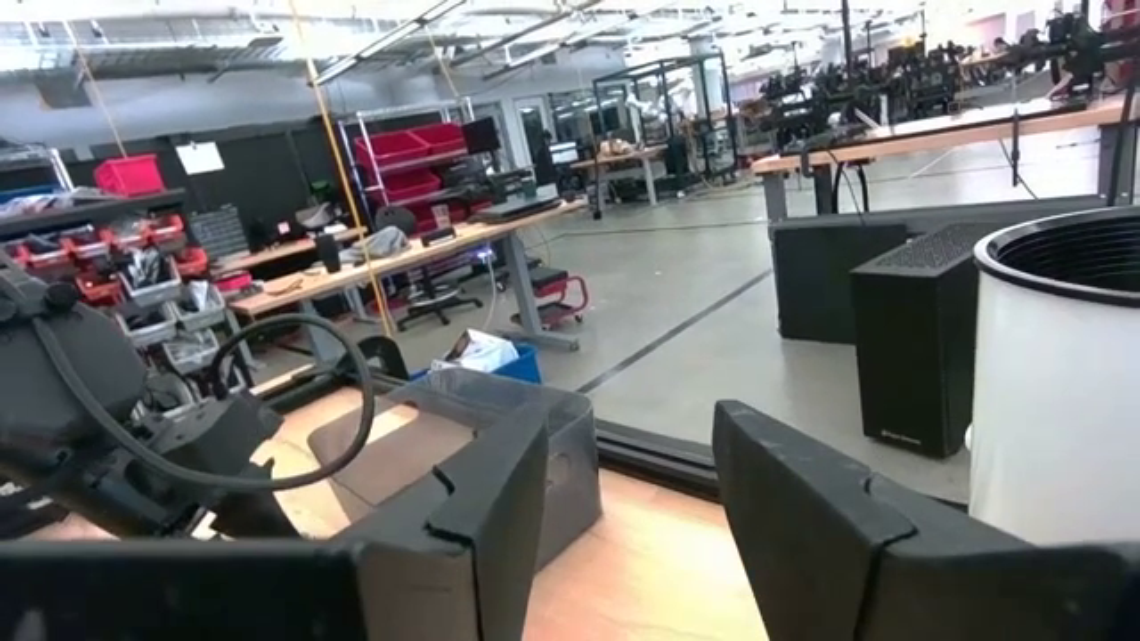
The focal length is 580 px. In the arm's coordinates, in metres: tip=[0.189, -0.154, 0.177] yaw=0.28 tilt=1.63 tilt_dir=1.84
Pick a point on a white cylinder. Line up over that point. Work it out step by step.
White cylinder: pixel (1055, 447)
Where the gripper would land: below the picture
Error right in the picture ≈ 0.092 m
Error up in the picture ≈ 0.016 m
Picture right, in the arm's axes = (cos(yaw), sin(yaw)) = (cos(0.28), sin(0.28)) = (0.961, 0.276)
Picture up, in the arm's axes = (-sin(yaw), cos(yaw)) = (-0.276, 0.961)
Move = error right × picture right + error up × picture up = 0.092 × (0.961, 0.276) + 0.016 × (-0.276, 0.961) = (0.084, 0.041) m
Target = tip + move = (0.189, -0.154) + (0.084, 0.041) = (0.273, -0.113) m
Length of the move = √(0.084² + 0.041²) = 0.093 m
Lined up already (within 0.02 m)? 0.093 ≥ 0.02, so no
